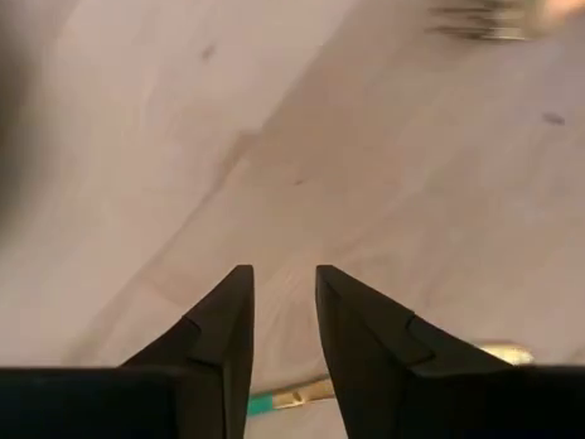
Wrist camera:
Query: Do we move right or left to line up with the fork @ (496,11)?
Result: Right for the fork @ (496,11).
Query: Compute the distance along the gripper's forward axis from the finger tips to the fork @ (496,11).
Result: About 8.9 centimeters.
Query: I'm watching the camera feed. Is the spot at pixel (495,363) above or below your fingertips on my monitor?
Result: In the photo, the spot at pixel (495,363) is below the fingertips.
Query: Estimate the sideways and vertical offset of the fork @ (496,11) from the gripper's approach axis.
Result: Shift 9.3 centimeters right and 7.8 centimeters up.
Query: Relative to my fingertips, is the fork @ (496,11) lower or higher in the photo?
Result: The fork @ (496,11) is higher in the photo.
